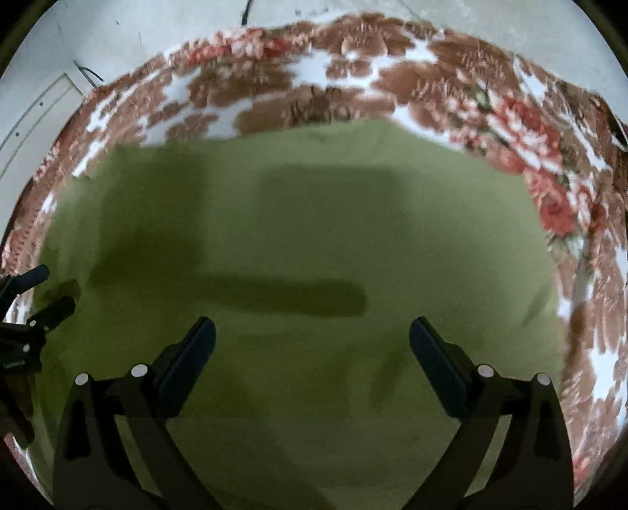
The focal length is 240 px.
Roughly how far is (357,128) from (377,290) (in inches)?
5.53

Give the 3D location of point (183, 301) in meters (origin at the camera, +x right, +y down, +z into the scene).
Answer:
(-0.097, 0.035, 0.158)

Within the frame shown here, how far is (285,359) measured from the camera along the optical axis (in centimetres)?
14.2

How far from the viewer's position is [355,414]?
12.3 cm

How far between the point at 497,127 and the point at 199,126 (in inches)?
17.12

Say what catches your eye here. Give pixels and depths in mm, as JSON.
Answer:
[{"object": "olive-green garment", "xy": [314, 220], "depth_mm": 171}, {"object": "floral bedspread", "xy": [345, 86], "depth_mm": 283}]

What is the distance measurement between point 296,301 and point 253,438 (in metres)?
0.099

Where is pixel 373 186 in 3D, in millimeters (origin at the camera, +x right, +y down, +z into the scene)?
(46, -53, 180)

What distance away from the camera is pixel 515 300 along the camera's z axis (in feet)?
0.455

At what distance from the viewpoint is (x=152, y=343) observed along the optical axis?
0.144 metres

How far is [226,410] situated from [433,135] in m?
0.330

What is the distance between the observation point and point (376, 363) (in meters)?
0.135

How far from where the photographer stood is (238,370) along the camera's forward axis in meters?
0.139

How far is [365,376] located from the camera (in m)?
0.133

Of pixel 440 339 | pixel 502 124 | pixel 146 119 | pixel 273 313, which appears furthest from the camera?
pixel 146 119

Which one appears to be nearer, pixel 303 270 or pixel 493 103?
pixel 303 270

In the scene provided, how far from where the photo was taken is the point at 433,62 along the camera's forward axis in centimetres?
27.7

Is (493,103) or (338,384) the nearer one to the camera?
(338,384)
